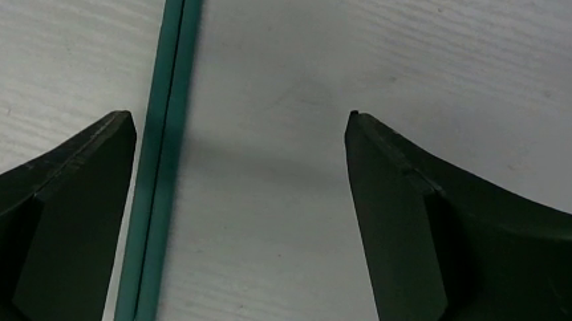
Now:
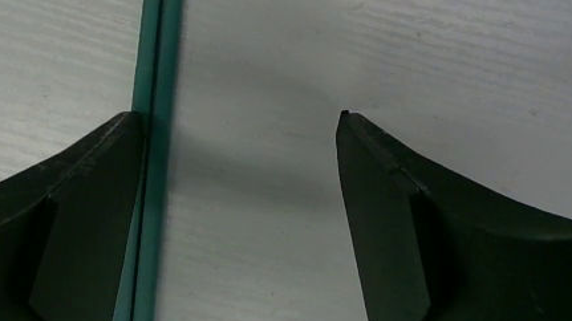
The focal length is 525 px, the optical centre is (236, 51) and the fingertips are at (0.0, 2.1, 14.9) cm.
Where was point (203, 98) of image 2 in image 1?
[223, 62]
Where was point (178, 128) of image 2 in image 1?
[197, 92]
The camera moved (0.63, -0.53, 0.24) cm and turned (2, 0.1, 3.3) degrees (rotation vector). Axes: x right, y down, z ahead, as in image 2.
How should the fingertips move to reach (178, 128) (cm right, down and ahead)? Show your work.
Match in image 1: (197, 92)
Lens distortion: small
Corrected for the turn = (197, 92) rotated by (-2, -0.1, -3.3) degrees = (199, 113)
Parallax in x = 199 - 178 = 21 px
Pixels from centre = 199 - 236 = -37 px
Depth = (focal length × move right - pixels from centre × move ahead) / parallax = (525 × 0.63 - (-37) × 0.24) / 21 = (330.75 - (-8.88)) / 21 = 339.63 / 21 = 16.2 cm
Right of the camera = (x - centre x) × depth / focal length = (178 - 236) × 16.2 / 525 = -1.8 cm
Down from the camera = (y - centre y) × depth / focal length = (128 - 51) × 16.2 / 525 = 2.4 cm
From the fingertips = (right, down, depth) - fingertips = (-1.8, 2.4, 16.2) - (0.0, 2.1, 14.9) = (-1.8, 0.3, 1.3) cm
Would the fingertips close on that exact spot? maybe
